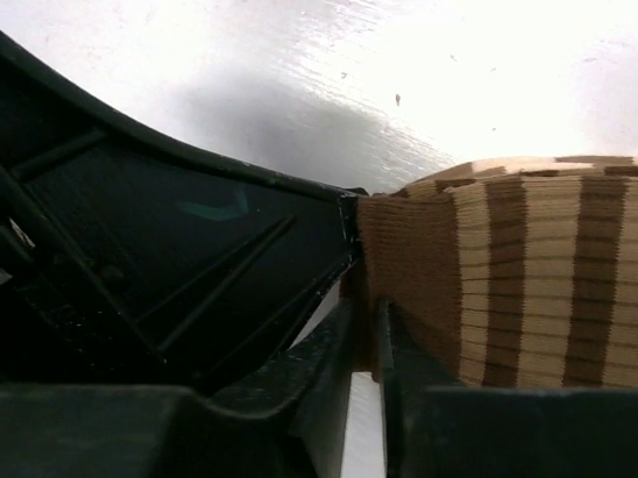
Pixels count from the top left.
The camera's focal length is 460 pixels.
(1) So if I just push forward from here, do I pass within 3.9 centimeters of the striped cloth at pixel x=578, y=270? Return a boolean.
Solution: False
